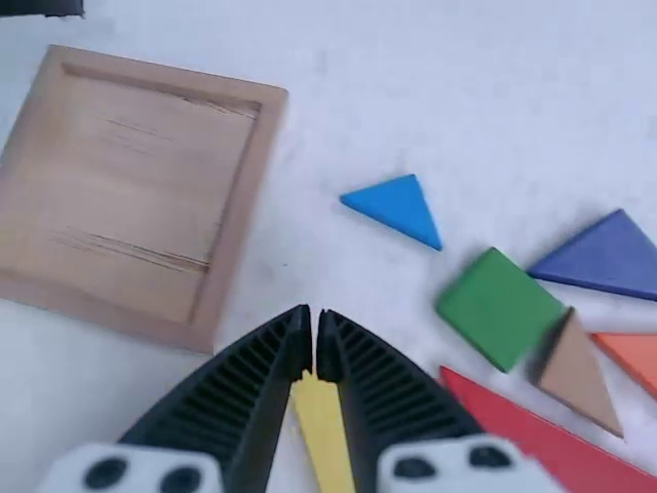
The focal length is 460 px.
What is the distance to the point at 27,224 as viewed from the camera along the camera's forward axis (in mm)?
210

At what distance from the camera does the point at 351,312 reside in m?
0.192

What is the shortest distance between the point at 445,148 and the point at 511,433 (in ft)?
0.392

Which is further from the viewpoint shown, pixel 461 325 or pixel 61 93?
pixel 61 93

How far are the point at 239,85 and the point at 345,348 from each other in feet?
0.481

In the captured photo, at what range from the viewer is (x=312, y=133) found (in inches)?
8.35

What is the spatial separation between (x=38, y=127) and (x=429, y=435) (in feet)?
0.756

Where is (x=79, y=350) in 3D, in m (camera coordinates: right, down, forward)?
(-0.110, 0.044, 0.196)

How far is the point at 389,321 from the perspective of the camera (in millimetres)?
191

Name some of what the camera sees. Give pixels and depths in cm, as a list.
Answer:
- tray (133, 195): 20.8 cm

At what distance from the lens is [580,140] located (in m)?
0.204

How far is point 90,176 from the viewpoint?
0.213 m

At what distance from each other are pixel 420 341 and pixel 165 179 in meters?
0.132

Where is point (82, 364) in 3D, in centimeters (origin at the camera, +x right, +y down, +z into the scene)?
(-10.8, 4.9, 19.5)

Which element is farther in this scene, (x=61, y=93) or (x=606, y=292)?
(x=61, y=93)

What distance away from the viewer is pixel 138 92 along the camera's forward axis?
22.1 cm

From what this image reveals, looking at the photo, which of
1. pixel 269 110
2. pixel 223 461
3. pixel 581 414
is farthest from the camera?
pixel 269 110

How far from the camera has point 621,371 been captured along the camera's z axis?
0.591 ft
